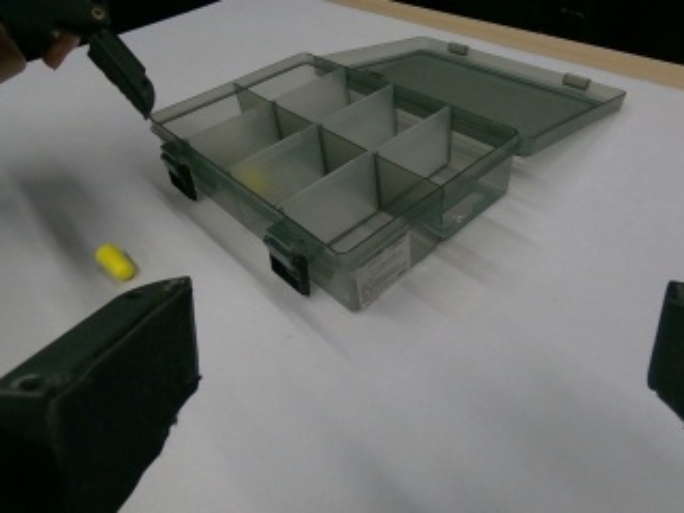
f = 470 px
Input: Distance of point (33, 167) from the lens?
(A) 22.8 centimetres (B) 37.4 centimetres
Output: (B)
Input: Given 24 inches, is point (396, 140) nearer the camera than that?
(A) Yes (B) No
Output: (A)
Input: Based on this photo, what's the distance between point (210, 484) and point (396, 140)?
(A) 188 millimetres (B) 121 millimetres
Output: (A)
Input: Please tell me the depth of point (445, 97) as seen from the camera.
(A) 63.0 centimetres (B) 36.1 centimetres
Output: (B)
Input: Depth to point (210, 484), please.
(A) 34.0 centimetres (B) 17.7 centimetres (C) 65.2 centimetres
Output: (B)
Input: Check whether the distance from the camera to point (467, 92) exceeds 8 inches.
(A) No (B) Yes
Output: (B)
